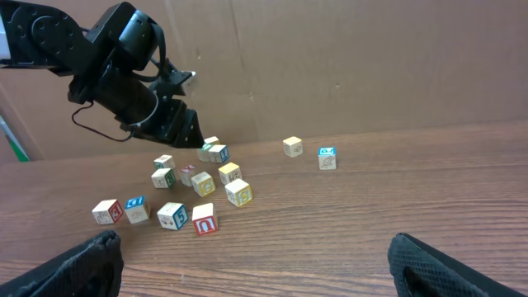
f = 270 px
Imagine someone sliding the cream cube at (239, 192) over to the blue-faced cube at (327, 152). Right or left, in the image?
right
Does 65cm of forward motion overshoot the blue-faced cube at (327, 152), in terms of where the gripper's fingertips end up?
yes
